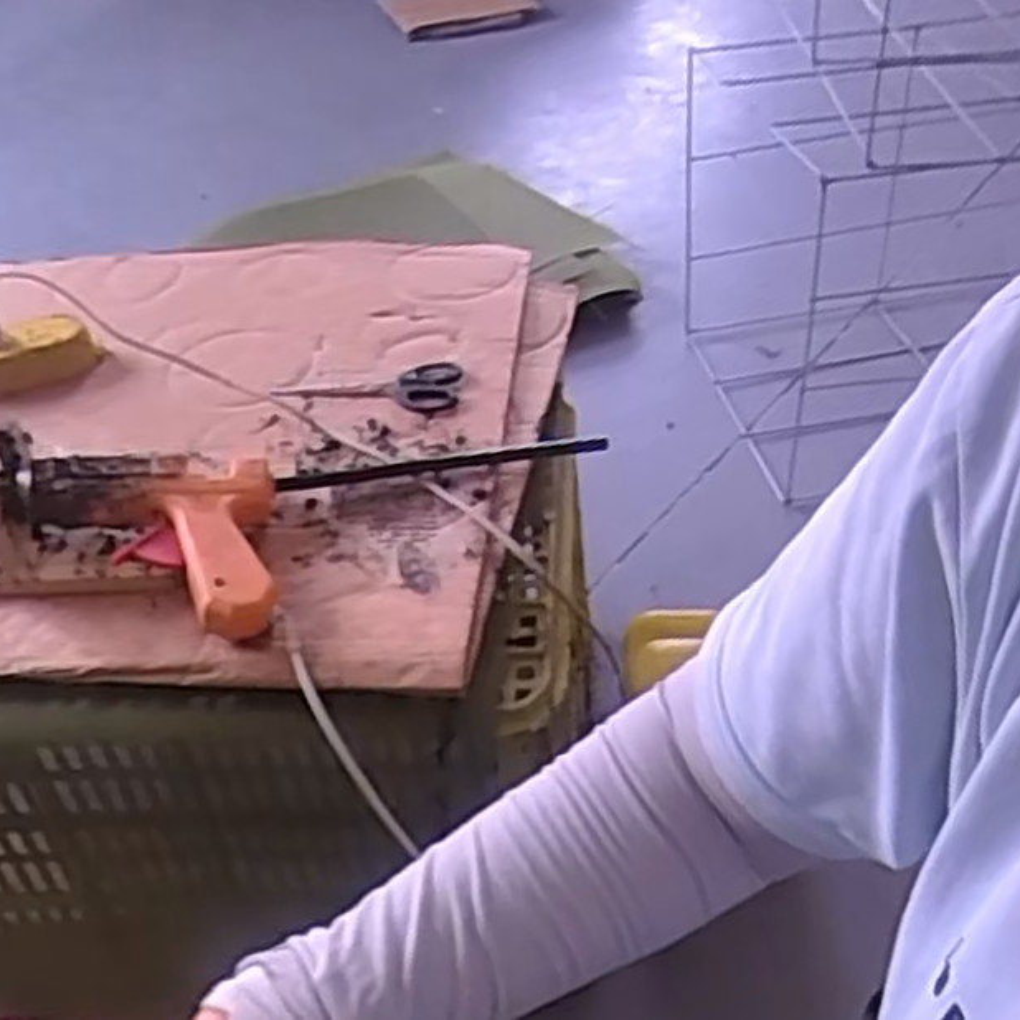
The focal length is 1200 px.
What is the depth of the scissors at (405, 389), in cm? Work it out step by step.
Edges: (280, 395), (459, 365)
Physical size across the line of sight ~ 14.6 cm
Size in the image = sqrt((459 - 280)**2 + (395 - 365)**2) = 181 px
Depth = focal length * physical size / size in the image = 1200 * 14.6 / 181 = 96.8 cm
